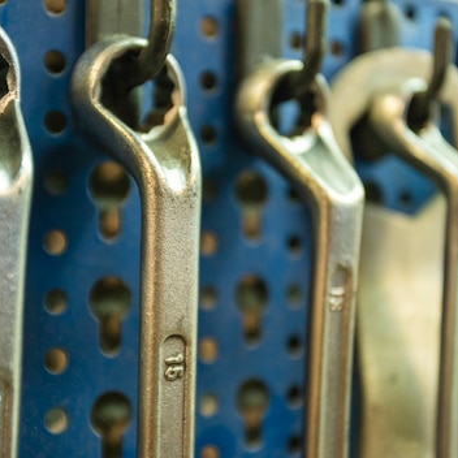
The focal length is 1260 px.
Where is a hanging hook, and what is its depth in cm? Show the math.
Position in the image: (436, 73)
Edges: (418, 126), (449, 21)
Size in the image = √((449 − 418)² + (126 − 21)²) = 109 px
Actual size ≈ 2.8 cm
Depth = focal length × actual size / size in the image = 1260 × 2.8 / 109 = 32.4 cm
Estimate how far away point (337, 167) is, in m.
0.31
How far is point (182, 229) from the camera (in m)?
0.27
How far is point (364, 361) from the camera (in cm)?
33.3
